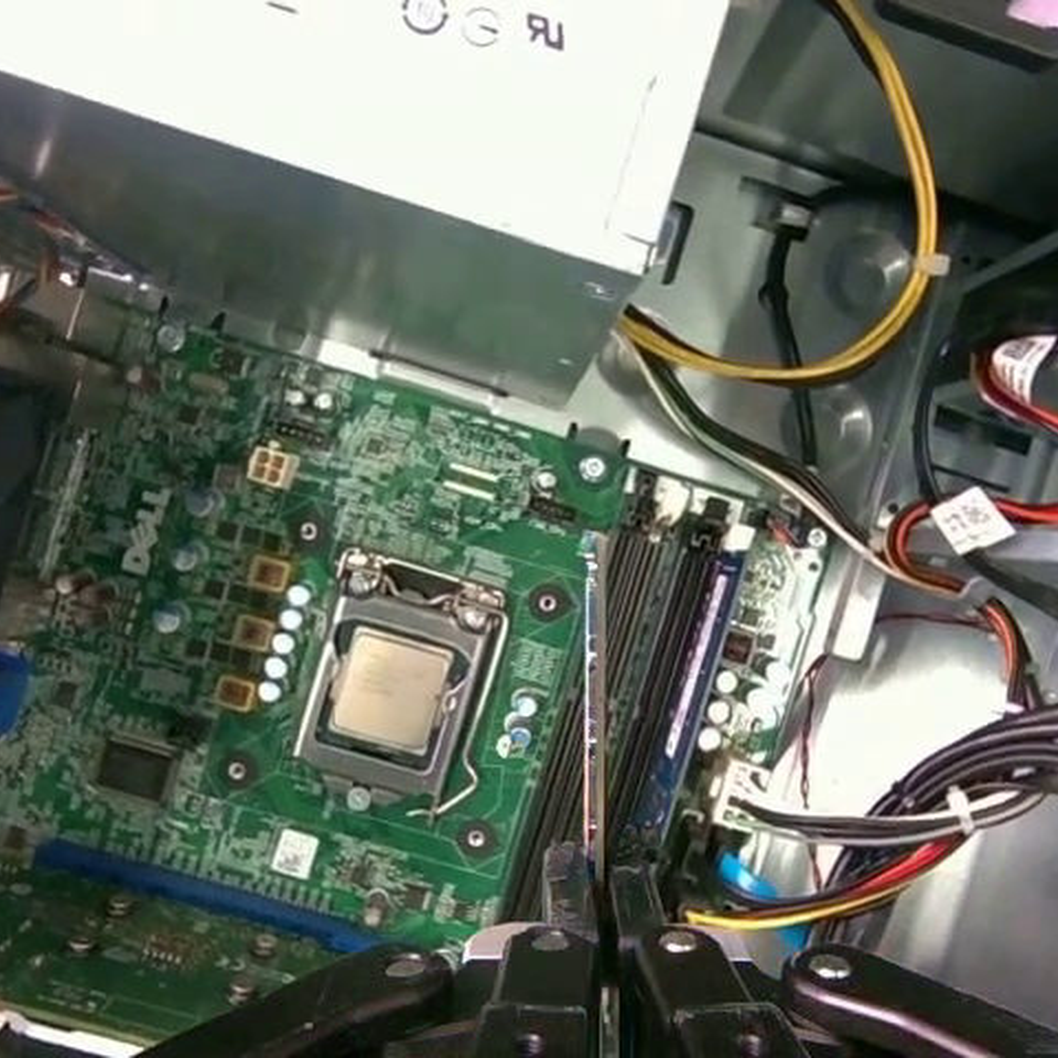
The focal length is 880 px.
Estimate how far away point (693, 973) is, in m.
0.098
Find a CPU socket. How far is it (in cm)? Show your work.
Location: (411, 651)
Opposite edges: (367, 786), (430, 570)
Span in pixels = √((430 - 367)² + (786 - 570)²) = 225 px
Real span ≈ 6.7 cm
Depth = focal length × real span / span in pixels = 880 × 6.7 / 225 = 26.2 cm
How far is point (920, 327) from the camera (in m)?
0.282
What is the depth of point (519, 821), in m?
0.268
